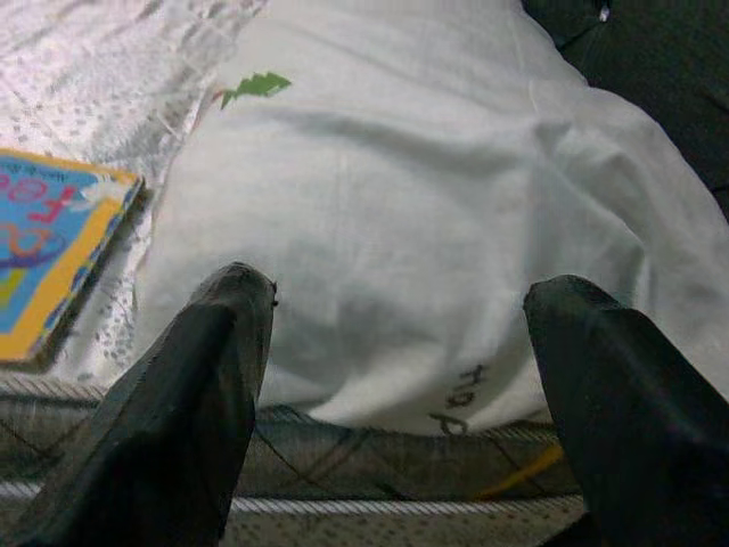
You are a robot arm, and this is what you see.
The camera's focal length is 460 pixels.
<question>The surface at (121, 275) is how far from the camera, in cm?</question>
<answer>32.9 centimetres</answer>
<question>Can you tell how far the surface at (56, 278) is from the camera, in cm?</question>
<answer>30.5 centimetres</answer>
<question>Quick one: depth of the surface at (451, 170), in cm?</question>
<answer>21.6 centimetres</answer>
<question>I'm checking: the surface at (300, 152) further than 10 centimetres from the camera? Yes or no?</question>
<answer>Yes</answer>
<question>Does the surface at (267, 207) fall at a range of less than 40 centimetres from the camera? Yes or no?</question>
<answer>Yes</answer>
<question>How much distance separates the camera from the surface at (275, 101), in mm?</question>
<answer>260 millimetres</answer>
